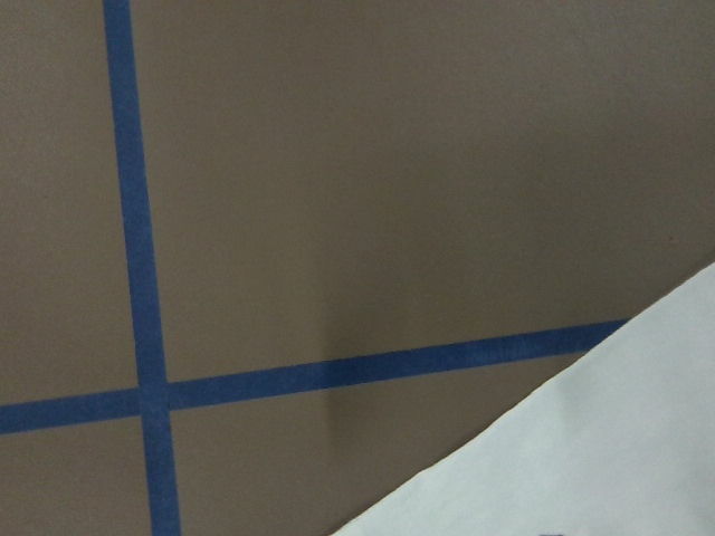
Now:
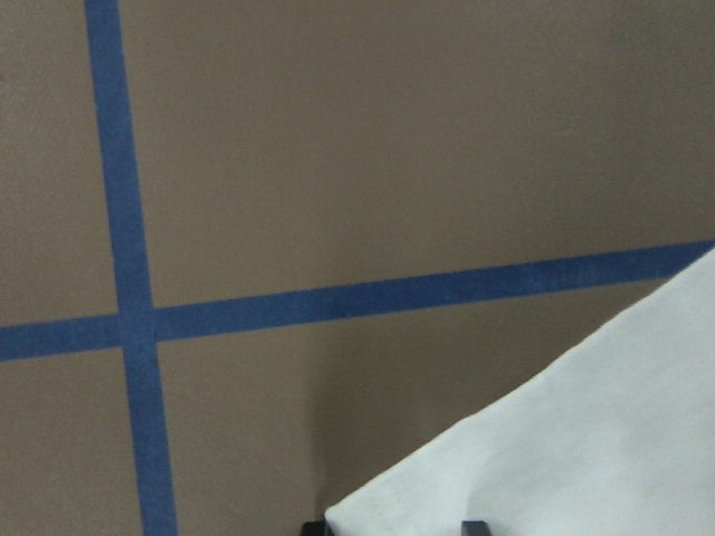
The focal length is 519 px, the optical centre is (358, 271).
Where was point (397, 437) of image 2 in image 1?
[367, 487]
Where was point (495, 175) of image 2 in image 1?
[444, 271]
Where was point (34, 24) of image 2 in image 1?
[73, 153]
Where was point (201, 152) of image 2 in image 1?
[208, 255]
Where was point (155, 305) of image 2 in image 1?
[169, 379]
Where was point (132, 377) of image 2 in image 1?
[149, 441]
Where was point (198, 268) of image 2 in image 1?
[204, 349]
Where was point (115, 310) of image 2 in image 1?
[136, 384]
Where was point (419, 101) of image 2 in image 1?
[382, 212]
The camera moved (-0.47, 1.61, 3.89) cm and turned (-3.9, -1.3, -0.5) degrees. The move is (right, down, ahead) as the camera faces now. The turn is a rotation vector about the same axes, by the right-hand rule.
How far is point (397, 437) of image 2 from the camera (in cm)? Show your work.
In image 1: (367, 487)
Lens distortion: small
Without the rotation = (367, 487) rotated by (3.9, 1.3, 0.5) degrees = (377, 447)
Parallax in x = 377 - 397 = -20 px
Pixels from centre = 377 - 358 = 19 px
Depth = (focal length · move right - pixels from centre · move ahead) / parallax = (519 · (-0.47) - 19 · 3.89) / (-20) = (-243.93 - 73.91) / (-20) = -317.84 / (-20) = 15.9 cm
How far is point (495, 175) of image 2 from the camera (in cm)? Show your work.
In image 1: (444, 271)
Lens distortion: small
Without the rotation = (444, 271) rotated by (3.9, 1.3, 0.5) degrees = (457, 236)
Parallax in y = 236 - 175 = 61 px
Pixels from centre = 236 - 271 = -35 px
Depth = (focal length · move down - pixels from centre · move ahead) / parallax = (519 · 1.61 - (-35) · 3.89) / 61 = (835.59 - (-136.15)) / 61 = 971.74 / 61 = 15.9 cm
